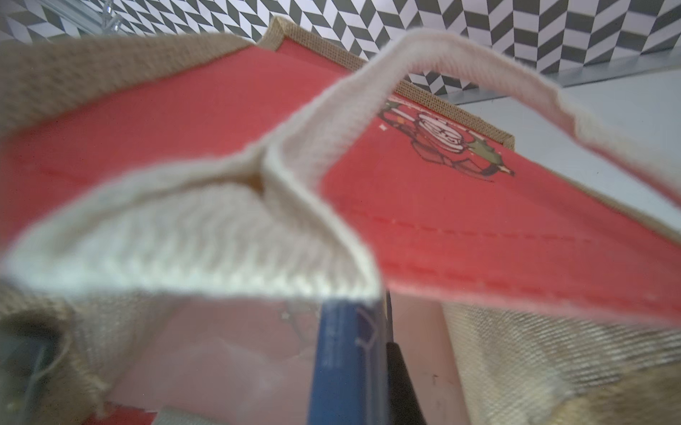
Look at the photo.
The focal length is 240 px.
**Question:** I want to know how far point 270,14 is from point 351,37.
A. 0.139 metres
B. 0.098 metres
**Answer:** A

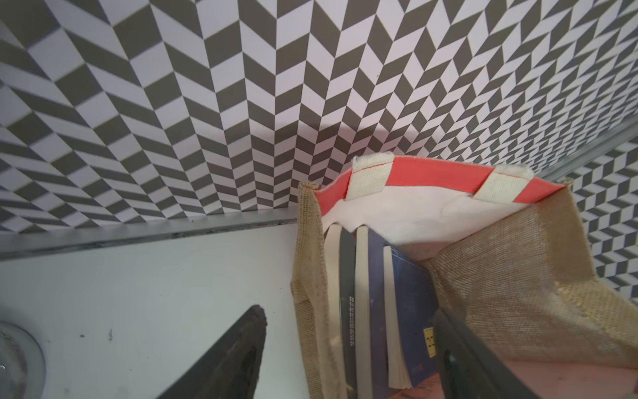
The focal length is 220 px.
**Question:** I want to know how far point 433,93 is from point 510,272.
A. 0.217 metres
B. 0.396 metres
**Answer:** A

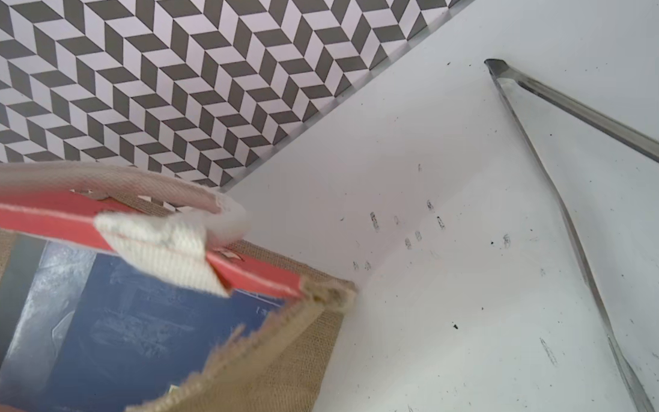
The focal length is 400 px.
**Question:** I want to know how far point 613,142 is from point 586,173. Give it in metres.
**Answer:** 0.026 metres

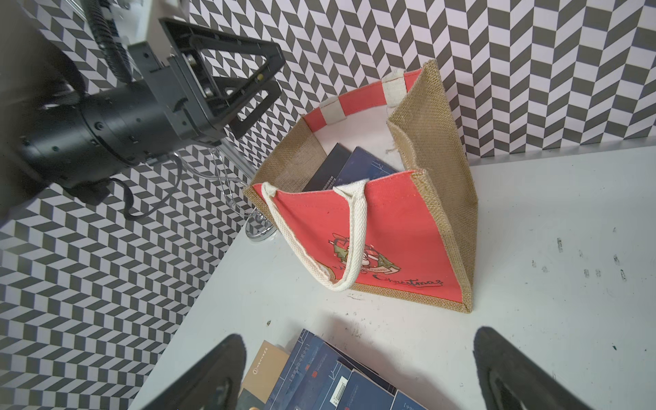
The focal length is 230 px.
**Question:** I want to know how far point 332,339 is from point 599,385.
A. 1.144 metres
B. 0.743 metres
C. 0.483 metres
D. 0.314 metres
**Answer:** D

